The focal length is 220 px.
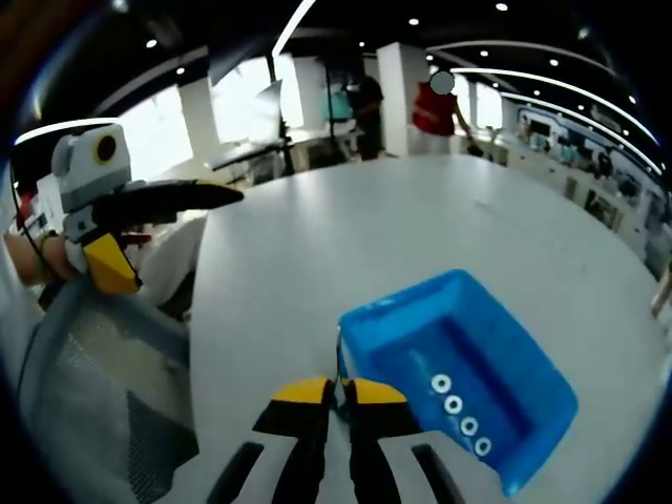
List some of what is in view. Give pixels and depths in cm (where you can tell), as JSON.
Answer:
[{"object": "tweezers", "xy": [338, 365]}, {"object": "blue container", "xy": [462, 373], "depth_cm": 15.3}]

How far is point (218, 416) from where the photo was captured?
14.1 cm

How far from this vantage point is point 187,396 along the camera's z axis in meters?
0.165

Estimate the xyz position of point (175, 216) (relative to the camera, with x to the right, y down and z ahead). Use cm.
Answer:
(-15.1, -4.9, 16.3)

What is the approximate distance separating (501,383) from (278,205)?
0.501 m

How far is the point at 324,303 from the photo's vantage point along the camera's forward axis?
0.237 m

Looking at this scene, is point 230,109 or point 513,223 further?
point 230,109

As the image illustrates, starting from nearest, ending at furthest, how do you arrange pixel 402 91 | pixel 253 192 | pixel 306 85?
pixel 253 192 < pixel 402 91 < pixel 306 85

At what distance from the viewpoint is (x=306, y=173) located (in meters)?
0.678

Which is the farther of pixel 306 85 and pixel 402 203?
pixel 306 85

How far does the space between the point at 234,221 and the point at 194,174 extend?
387.5 centimetres

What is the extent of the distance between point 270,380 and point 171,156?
433.4 cm

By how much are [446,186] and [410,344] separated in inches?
18.63

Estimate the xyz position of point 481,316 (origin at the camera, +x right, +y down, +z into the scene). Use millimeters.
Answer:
(121, 40, 158)

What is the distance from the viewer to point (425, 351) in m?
0.176

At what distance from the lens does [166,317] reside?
197 mm

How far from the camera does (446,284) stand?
7.00 inches

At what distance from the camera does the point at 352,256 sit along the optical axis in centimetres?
29.8
